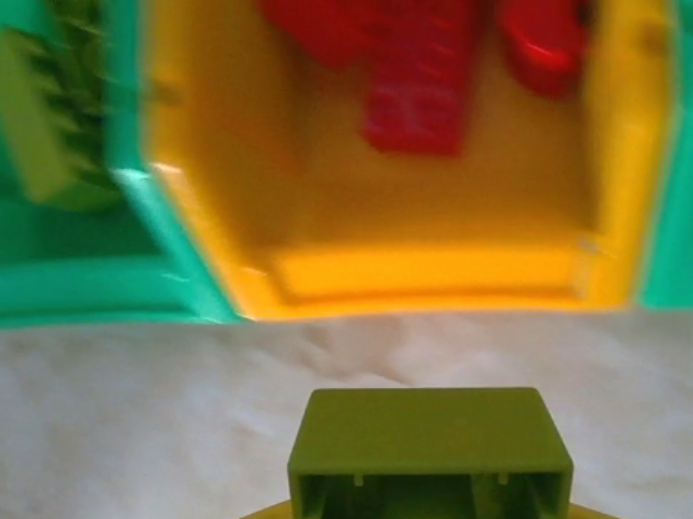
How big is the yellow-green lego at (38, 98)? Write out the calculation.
Physical size ~ 6.6 cm
Edges: (13, 30), (81, 210)
Size in the image = sqrt((81 - 13)**2 + (210 - 30)**2) = 192 px
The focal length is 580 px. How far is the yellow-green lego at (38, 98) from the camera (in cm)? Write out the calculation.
Depth = focal length * physical size / size in the image = 580 * 6.6 / 192 = 19.9 cm
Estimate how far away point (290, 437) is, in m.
0.22
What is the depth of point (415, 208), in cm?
20.5
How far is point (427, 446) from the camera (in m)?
0.07
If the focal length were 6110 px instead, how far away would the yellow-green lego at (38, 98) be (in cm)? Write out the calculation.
Depth = focal length * physical size / size in the image = 6110 * 6.6 / 192 = 210.0 cm
